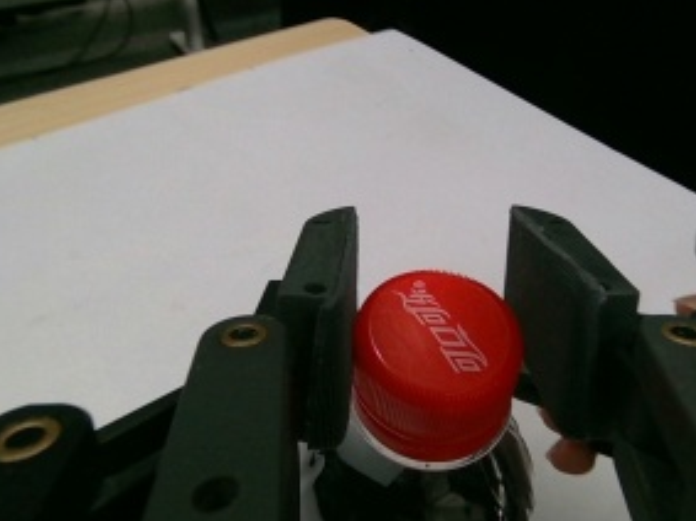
### What's the camera's distance to the cap at (x=436, y=362), in metres? Answer in JSON.
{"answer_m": 0.089}

### What's the camera's distance to the spot at (x=47, y=143), in metres? Answer in JSON.
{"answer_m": 0.436}

### What's the camera's distance to the spot at (x=237, y=288), in metres? Answer in JSON.
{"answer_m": 0.346}

### What's the camera's distance to the spot at (x=377, y=104), in metres? Answer in JSON.
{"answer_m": 0.503}

### What's the camera's distance to the spot at (x=148, y=428), in metres? Answer in JSON.
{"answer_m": 0.074}

